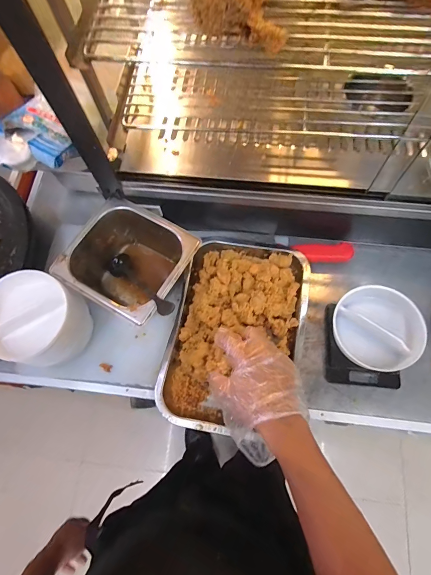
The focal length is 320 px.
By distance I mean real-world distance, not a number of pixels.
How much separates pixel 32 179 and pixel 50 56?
0.389 m

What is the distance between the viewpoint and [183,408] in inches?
18.85

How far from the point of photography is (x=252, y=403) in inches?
14.19

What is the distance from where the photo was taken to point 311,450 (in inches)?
13.68

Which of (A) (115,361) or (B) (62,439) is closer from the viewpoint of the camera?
(A) (115,361)

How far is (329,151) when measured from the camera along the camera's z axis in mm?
523

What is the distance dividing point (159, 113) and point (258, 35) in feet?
0.898

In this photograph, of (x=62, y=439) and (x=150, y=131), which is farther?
(x=62, y=439)

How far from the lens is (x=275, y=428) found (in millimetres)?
358

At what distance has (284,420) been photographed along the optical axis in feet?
1.184

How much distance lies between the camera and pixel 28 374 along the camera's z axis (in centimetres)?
52.8

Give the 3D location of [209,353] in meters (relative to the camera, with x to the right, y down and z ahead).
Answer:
(-0.008, 0.093, 0.461)

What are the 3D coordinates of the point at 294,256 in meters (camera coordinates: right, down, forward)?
(0.132, -0.052, 0.539)

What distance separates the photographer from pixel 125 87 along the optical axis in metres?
0.513

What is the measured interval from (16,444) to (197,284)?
79.40 inches

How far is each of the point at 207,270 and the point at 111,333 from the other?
0.190 meters

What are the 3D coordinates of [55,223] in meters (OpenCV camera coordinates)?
(-0.331, -0.132, 0.667)

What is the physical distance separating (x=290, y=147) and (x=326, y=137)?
5.7 cm

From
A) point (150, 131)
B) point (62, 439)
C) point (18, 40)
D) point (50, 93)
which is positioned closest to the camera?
point (18, 40)

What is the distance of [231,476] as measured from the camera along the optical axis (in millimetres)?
481

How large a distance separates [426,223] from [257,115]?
34.3 centimetres

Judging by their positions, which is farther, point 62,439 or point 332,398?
point 62,439

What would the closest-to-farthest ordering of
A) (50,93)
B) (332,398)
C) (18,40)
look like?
(18,40) < (50,93) < (332,398)
